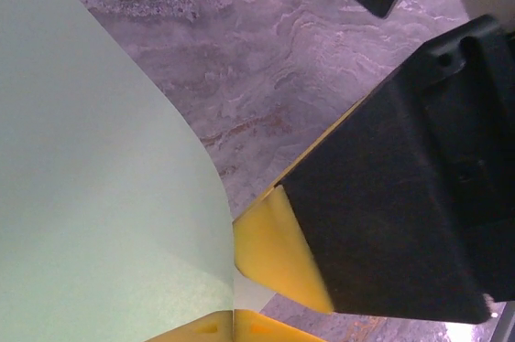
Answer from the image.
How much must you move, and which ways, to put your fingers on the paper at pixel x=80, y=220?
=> The move is 0.057m to the left, 0.005m up and 0.049m forward.
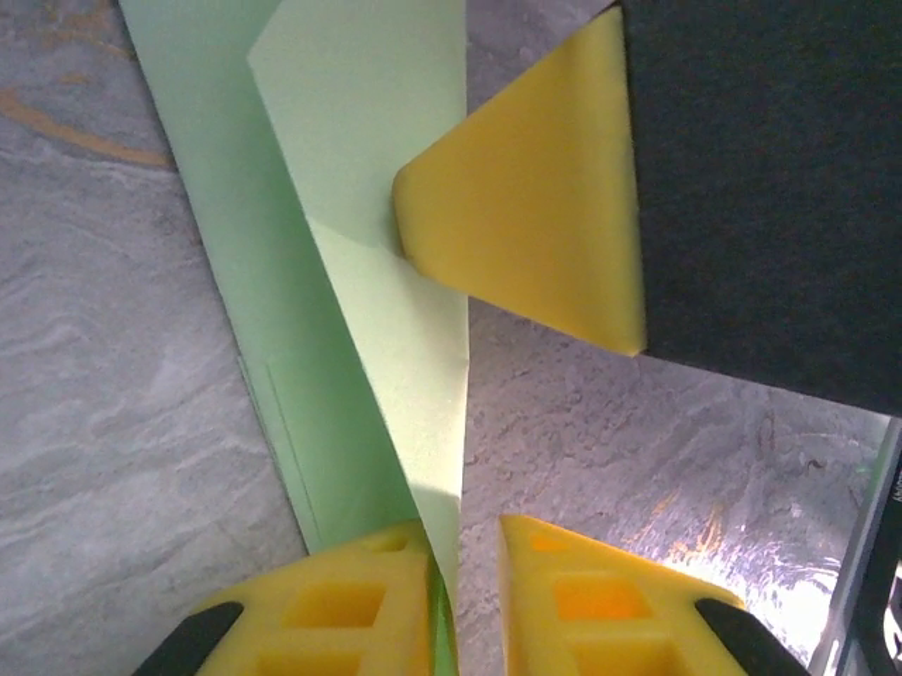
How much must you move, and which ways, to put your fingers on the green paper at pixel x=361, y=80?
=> The move is 0.017m to the left, 0.071m up and 0.030m forward.
